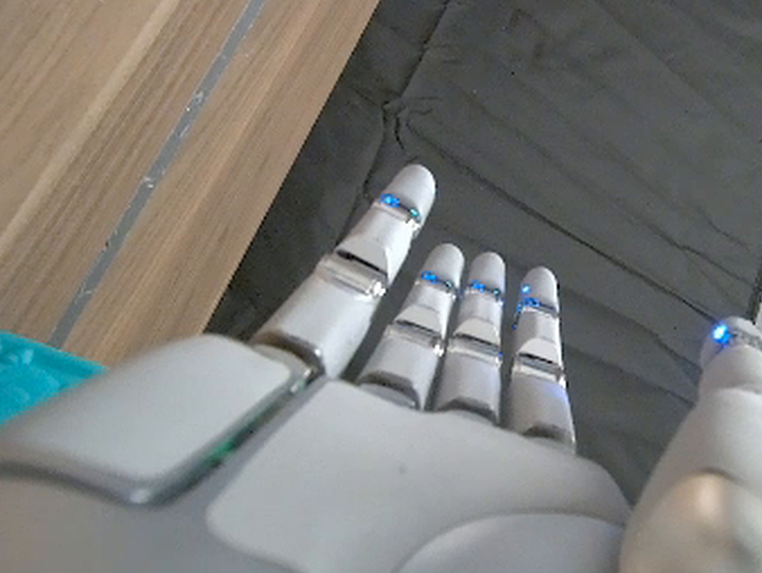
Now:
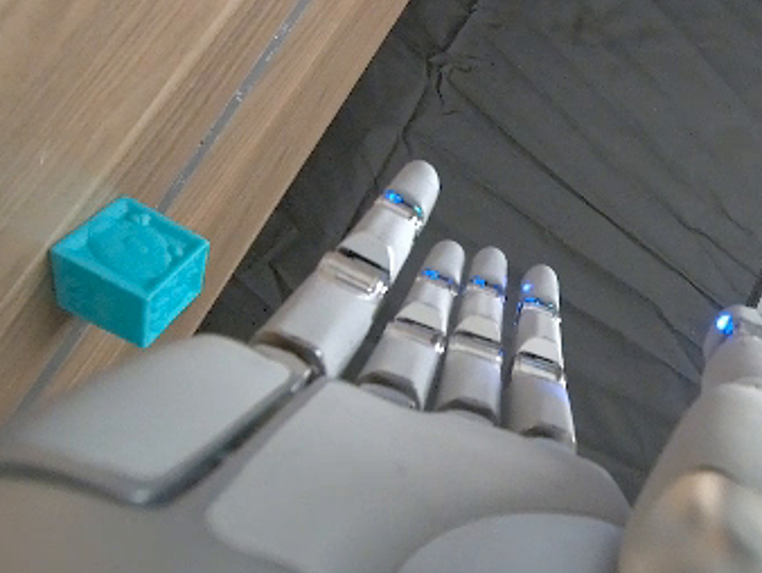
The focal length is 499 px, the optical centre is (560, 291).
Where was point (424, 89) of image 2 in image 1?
[383, 137]
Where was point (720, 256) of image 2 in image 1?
[712, 270]
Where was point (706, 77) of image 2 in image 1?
[677, 89]
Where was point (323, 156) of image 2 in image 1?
[277, 224]
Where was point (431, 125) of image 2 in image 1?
[393, 174]
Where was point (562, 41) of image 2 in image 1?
[524, 70]
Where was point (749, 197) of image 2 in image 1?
[735, 205]
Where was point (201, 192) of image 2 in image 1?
[118, 298]
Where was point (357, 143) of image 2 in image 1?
[314, 204]
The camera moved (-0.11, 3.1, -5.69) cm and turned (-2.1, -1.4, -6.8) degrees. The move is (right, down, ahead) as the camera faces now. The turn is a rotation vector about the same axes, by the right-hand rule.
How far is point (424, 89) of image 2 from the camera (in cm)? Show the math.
Same point in image 1: (383, 137)
Lens distortion: small, but non-square pixels can throw off triangulation
Depth by eye ≈ 78.3 cm
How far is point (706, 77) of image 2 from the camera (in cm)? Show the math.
Same point in image 1: (677, 89)
Lens distortion: small, but non-square pixels can throw off triangulation
Depth by eye ≈ 103.4 cm
